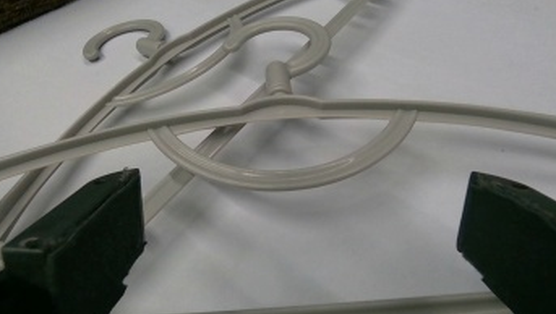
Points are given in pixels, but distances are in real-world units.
dist the spot at 26,191 to the spot at 336,287? -> 158 mm
Give an estimate of the distance between the spot at 162,203 and the spot at 509,2. -> 297 mm
What is the true 3D distance from the spot at 504,263 to the spot at 229,10? -> 289 mm
is the spot at 326,133 closer than 480 mm to the camera
Reply YES or NO. -> YES
What's the camera depth reading for the spot at 162,203? -> 156 mm
Depth estimate for the spot at 229,10, please. -> 307 mm
